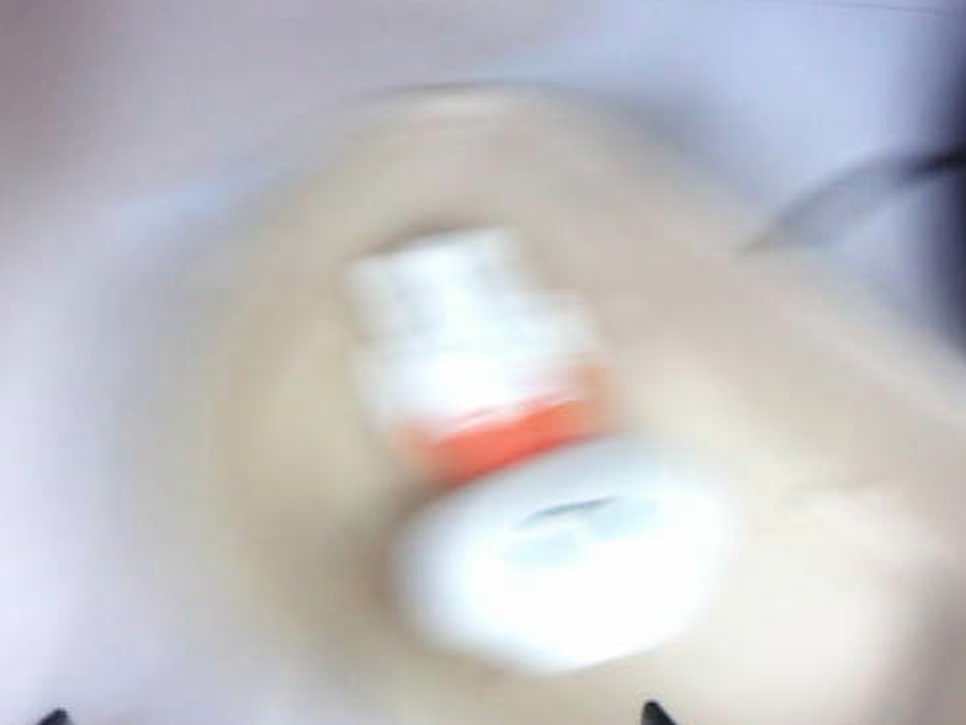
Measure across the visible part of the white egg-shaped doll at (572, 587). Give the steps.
Actual size ≈ 4.2 cm
Endpoints: (530, 460), (598, 664)
Apparent size = sqrt((598 - 530)^2 + (664 - 460)^2) = 215 px
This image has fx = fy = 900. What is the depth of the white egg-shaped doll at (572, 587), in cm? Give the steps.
Distance = focal length * actual size / apparent size = 900 * 4.2 / 215 = 17.6 cm
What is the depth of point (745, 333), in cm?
20.3
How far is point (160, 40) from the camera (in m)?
0.206
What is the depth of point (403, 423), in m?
0.200
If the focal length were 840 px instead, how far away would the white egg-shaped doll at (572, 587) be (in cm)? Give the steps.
Distance = focal length * actual size / apparent size = 840 * 4.2 / 215 = 16.4 cm
